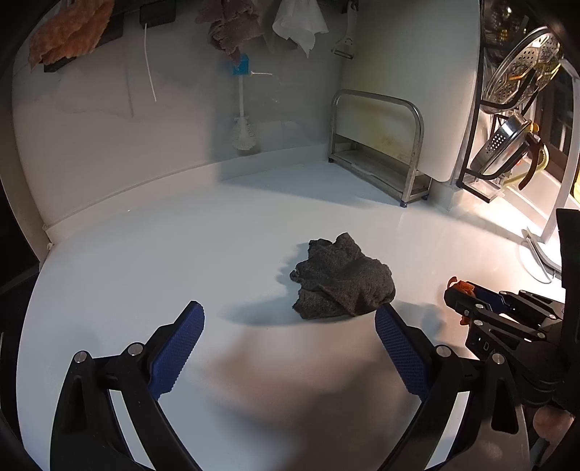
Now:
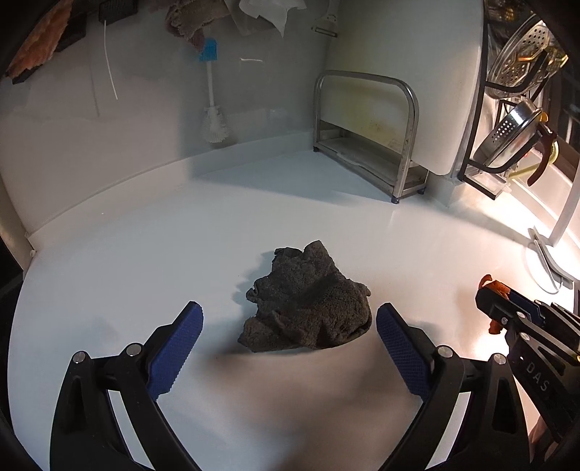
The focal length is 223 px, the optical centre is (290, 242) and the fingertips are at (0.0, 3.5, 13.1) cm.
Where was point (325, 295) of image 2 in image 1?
[360, 269]
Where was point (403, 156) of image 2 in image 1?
[411, 166]
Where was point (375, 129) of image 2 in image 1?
[386, 143]
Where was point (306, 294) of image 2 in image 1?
[343, 271]
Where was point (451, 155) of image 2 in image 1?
[451, 164]
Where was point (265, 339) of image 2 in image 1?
[317, 303]
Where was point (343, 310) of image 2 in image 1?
[375, 280]
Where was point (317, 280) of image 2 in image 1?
[349, 262]
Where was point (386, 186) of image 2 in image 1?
[396, 192]
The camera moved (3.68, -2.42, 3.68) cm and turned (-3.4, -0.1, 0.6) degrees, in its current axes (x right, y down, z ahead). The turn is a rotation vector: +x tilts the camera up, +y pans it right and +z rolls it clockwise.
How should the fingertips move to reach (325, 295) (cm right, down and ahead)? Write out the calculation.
Same point in image 1: (360, 269)
Lens distortion: small
Corrected for the turn = (360, 269) rotated by (3.4, 0.1, -0.6) degrees = (360, 255)
Parallax in y = 255 − 295 = -40 px
Pixels from centre = 255 − 242 = 13 px
Depth = (focal length × move down − pixels from centre × move ahead) ÷ parallax = (223 × (-2.42) − 13 × 3.68) ÷ (-40) = (-539.66 − 47.84) ÷ (-40) = -587.5 ÷ (-40) = 14.7 cm
Right of the camera = (x − centre x) × depth ÷ focal length = (325 − 290) × 14.7 ÷ 223 = 2.3 cm
Down from the camera = (y − centre y) × depth ÷ focal length = (295 − 242) × 14.7 ÷ 223 = 3.5 cm
From the fingertips = (right, down, depth) − fingertips = (2.3, 3.5, 14.7) − (0.0, 3.5, 13.1) = (2.3, 0.0, 1.6) cm
Between the fingers? no
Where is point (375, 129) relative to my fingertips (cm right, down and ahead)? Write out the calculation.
Same point in image 1: (386, 143)
Lens distortion: too large to triangulate
Estimated depth ≈ 27.0 cm
Right of the camera ≈ 12.1 cm
Down from the camera ≈ -16.0 cm
From the fingertips = (right, down, depth) − fingertips = (12.1, -16.0, 27.0) − (0.0, 3.5, 13.1) = (12.1, -19.5, 13.9) cm
Between the fingers? no
